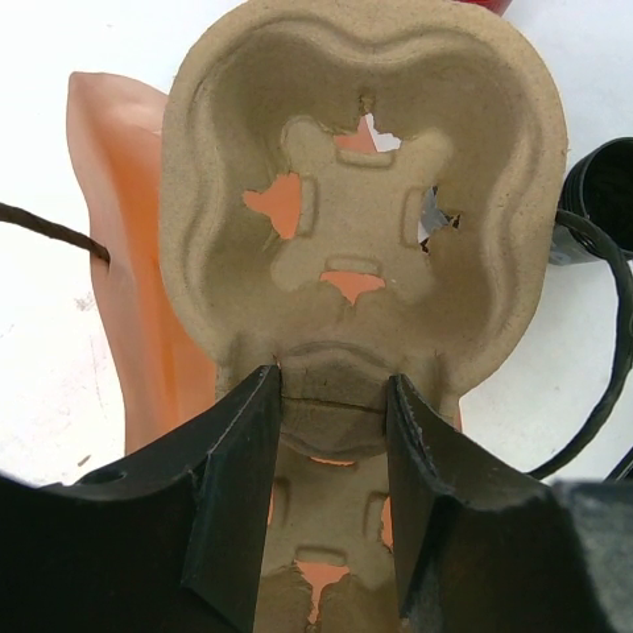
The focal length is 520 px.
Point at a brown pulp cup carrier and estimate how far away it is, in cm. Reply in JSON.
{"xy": [286, 75], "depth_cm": 14.2}
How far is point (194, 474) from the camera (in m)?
0.075
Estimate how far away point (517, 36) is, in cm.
12.6
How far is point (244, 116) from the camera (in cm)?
14.6
